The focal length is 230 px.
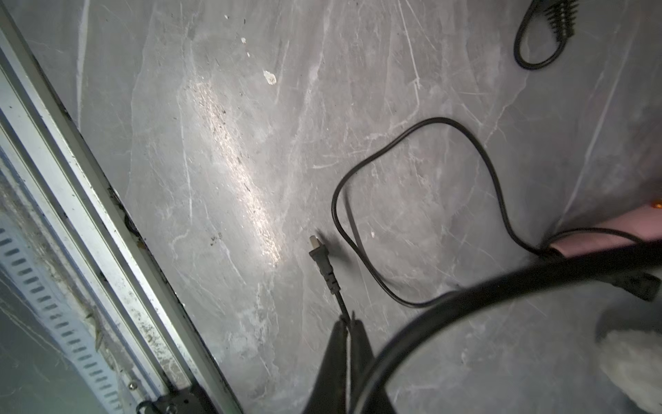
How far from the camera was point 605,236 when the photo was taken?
0.744 feet

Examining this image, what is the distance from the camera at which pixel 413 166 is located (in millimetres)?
239

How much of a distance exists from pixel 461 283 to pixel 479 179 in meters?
0.112

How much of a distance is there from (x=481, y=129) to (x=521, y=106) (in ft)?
0.139

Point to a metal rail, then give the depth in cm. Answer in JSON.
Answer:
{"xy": [89, 229], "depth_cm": 24.5}

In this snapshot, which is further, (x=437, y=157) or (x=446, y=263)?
(x=446, y=263)

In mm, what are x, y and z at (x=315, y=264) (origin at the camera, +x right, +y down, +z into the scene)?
(-29, 66, 261)

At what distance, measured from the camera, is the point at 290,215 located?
24.8 cm

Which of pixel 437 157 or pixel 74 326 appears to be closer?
pixel 437 157

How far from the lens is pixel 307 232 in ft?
0.828

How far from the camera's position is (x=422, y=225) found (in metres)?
0.253

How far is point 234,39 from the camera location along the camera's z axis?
21.2 centimetres

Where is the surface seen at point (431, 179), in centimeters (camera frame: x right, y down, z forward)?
(9.4, -2.1, 24.3)

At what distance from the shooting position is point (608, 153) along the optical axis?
24.1 centimetres

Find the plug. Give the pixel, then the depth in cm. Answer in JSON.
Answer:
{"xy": [320, 255], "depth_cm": 24.6}

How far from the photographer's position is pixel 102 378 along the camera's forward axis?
0.282m

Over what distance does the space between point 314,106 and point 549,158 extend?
0.246 metres

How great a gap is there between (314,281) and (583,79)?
13.07 inches

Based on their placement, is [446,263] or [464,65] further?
[446,263]
